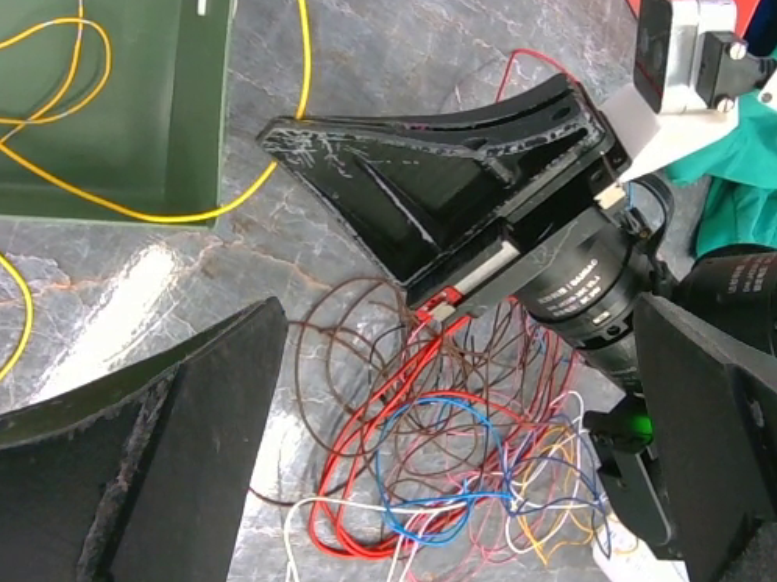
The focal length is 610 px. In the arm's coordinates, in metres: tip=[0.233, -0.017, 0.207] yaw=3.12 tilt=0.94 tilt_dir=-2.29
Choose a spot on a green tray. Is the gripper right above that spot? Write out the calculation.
Green tray: pixel (141, 147)
Where the gripper would land: (190, 206)
Gap right in the image ~ -0.020 m
Gap up in the image ~ 0.031 m
Image right, in the arm's axes = (cos(yaw), sin(yaw)) = (cos(3.12), sin(3.12)) = (-1.000, 0.022)
Image up, in the arm's axes = (-sin(yaw), cos(yaw)) = (-0.022, -1.000)
Move = gap right * image right + gap up * image up = -0.020 * (-1.000, 0.022) + 0.031 * (-0.022, -1.000) = (0.019, -0.031) m
New position = tip + move = (0.233, -0.017) + (0.019, -0.031) = (0.252, -0.048) m
Length of the move = sqrt(0.019**2 + (-0.031)**2) = 0.036 m
Lined up (within 0.02 m)? 0.036 >= 0.02, so no
